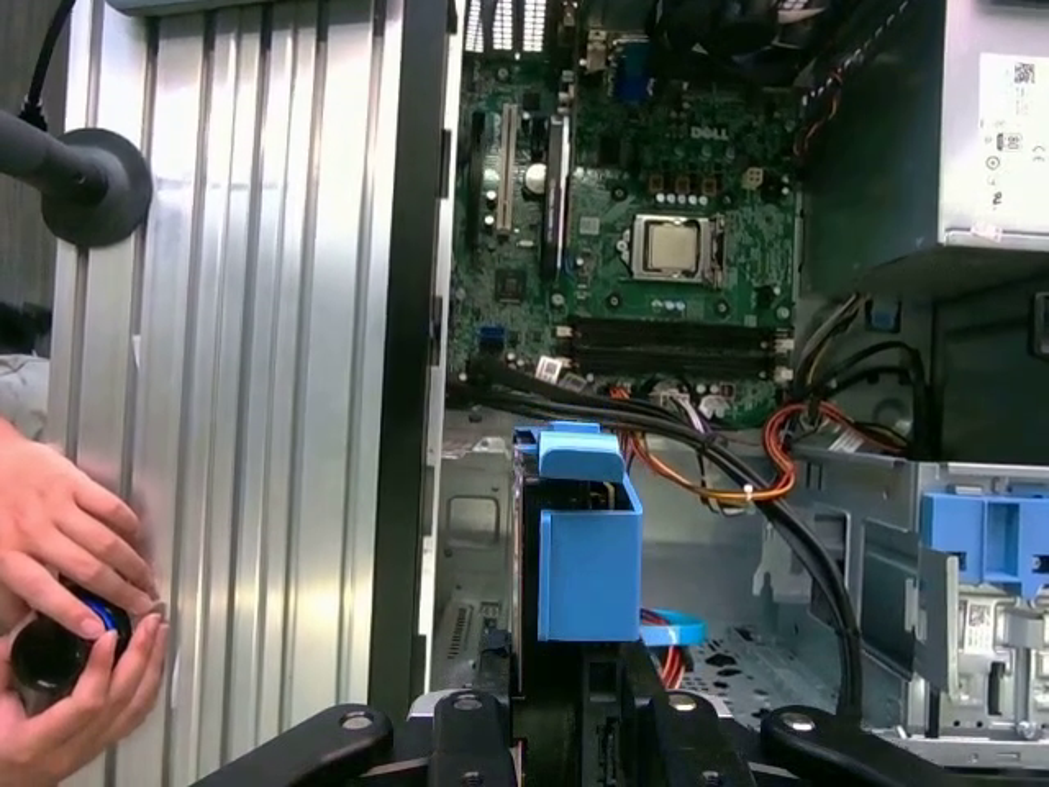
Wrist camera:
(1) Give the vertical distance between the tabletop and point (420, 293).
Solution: Its height is 17.1cm.
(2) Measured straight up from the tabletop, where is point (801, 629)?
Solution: It's 4.3cm up.
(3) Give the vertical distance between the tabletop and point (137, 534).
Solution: Its height is 0.0cm.
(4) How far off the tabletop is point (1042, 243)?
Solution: It's 15.2cm up.
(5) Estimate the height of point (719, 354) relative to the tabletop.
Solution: Its height is 1.6cm.
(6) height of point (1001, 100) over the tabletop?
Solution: Its height is 15.1cm.
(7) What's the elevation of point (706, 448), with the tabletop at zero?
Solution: Its height is 7.4cm.
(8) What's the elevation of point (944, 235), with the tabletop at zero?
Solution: It's 15.2cm up.
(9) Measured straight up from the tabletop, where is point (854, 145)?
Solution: Its height is 6.8cm.
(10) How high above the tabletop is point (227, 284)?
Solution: Its height is 0.0cm.
